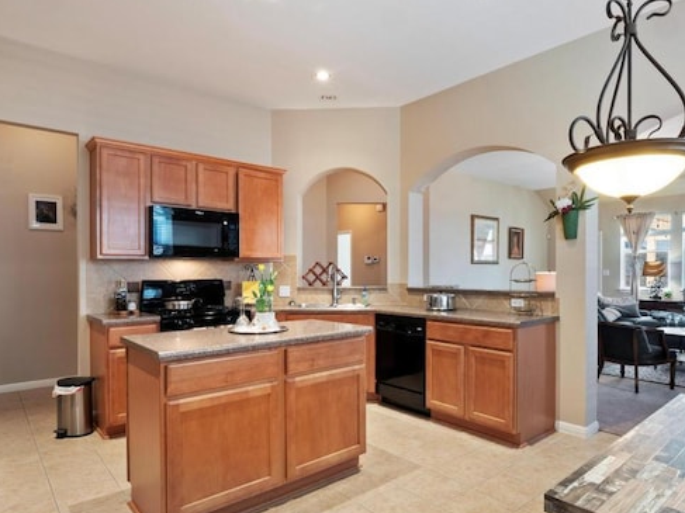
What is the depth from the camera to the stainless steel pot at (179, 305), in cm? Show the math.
Opposite edges: (164, 304), (194, 304)
Real size across the line of sight ≈ 26.8 cm
Size in the image = 194 - 164 = 30 px
Focal length ≈ 450 px
Depth = focal length · real size / size in the image = 450 · 26.8 / 30 = 402.0 cm
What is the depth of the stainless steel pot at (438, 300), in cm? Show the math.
Opposite edges: (425, 301), (455, 301)
Real size across the line of sight ≈ 28.6 cm
Size in the image = 455 - 425 = 30 px
Depth = focal length · real size / size in the image = 450 · 28.6 / 30 = 429.0 cm
